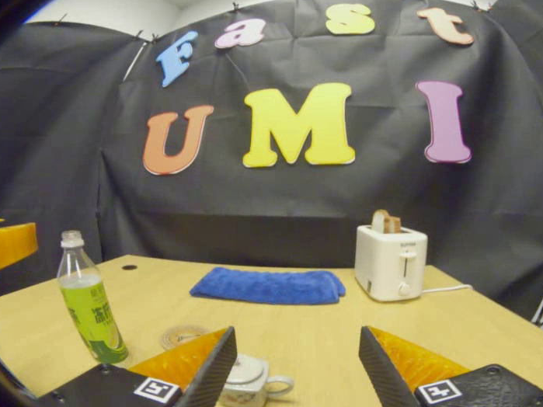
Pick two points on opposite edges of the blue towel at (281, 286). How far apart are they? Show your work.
Real size ≈ 37.6 cm
Endpoints: (197, 284), (344, 288)
Apparent size = √((344 - 197)² + (288 - 284)²) = 147 px
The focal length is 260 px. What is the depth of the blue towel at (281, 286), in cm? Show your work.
Distance = focal length × real size / apparent size = 260 × 37.6 / 147 = 66.5 cm
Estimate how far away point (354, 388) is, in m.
0.27
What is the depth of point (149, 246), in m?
0.91
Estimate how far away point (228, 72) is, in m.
0.76
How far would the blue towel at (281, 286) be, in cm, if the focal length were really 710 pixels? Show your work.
Distance = focal length × real size / apparent size = 710 × 37.6 / 147 = 181.6 cm
